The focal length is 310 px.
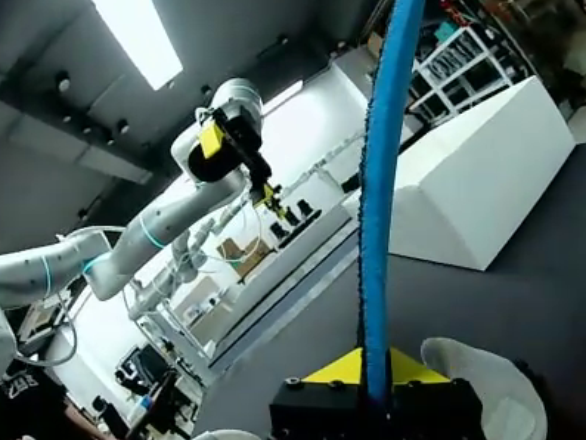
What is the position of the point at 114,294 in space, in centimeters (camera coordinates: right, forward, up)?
(-47.4, 68.9, -17.5)

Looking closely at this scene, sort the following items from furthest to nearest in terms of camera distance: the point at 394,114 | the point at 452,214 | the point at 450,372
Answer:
the point at 452,214, the point at 450,372, the point at 394,114

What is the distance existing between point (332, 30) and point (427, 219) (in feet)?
17.034

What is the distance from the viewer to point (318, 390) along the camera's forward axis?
8.1 cm

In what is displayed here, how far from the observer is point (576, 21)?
2544 millimetres

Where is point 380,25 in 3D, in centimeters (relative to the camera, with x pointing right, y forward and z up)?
(117.3, 414.7, 314.3)

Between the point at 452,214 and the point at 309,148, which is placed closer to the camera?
the point at 452,214

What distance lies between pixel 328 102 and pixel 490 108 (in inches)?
189.38

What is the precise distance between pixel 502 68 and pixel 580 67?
2.098 m

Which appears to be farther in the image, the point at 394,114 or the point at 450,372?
the point at 450,372

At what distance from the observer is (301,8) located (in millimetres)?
3962

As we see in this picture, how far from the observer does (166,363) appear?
209.2 centimetres

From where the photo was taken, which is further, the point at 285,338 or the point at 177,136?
the point at 177,136

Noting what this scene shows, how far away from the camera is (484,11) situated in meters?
2.137

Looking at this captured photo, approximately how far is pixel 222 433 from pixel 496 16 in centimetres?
352.4

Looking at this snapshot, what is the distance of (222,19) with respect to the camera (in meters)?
3.231

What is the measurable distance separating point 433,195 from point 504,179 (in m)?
0.113

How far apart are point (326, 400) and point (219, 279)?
183.25 inches

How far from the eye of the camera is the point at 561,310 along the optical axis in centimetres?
17.9

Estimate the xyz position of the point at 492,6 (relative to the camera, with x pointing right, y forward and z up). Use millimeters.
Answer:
(1791, 2100, 2242)

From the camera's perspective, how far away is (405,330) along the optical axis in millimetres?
360

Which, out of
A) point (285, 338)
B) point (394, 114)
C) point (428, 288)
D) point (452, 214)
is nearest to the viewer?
point (394, 114)

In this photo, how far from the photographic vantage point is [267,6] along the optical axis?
137.76 inches
